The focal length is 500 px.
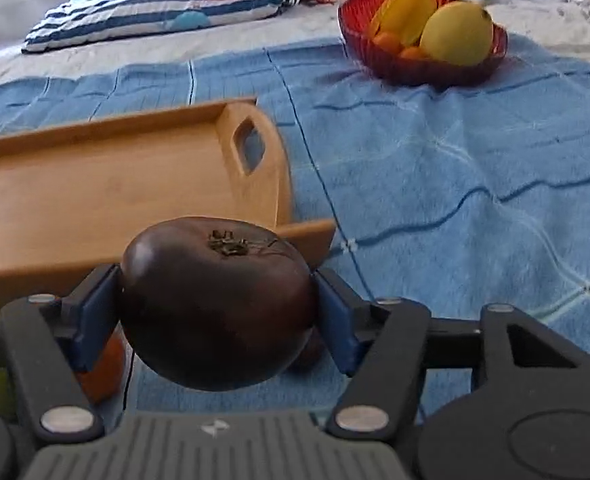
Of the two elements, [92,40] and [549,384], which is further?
[92,40]

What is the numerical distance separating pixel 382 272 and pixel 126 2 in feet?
3.70

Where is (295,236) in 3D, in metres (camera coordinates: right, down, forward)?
(0.000, -0.002, 0.245)

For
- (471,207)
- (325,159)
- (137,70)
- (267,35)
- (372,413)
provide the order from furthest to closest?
(267,35) > (137,70) > (325,159) > (471,207) > (372,413)

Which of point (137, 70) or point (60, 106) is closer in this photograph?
point (60, 106)

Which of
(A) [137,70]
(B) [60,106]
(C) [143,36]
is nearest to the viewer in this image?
(B) [60,106]

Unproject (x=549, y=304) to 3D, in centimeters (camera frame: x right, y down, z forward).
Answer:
(11.4, 3.3, 20.5)

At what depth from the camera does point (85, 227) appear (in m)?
0.30

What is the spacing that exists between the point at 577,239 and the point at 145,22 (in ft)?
3.61

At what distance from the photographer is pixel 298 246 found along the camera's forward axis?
247mm

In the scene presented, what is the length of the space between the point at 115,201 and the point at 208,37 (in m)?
0.74

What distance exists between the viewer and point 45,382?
0.06 metres

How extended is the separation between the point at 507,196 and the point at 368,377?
255 mm

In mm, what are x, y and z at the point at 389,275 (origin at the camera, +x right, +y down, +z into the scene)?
(46, 18, 244)

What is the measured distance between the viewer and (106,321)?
0.12 metres

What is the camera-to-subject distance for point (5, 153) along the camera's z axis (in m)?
0.42

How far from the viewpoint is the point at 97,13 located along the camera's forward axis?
3.570ft

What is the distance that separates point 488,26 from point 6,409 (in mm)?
545

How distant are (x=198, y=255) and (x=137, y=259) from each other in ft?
0.05

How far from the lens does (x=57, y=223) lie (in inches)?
11.99

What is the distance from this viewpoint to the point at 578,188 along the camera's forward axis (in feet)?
0.97

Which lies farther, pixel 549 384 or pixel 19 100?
pixel 19 100

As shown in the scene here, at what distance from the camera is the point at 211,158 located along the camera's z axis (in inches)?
14.94
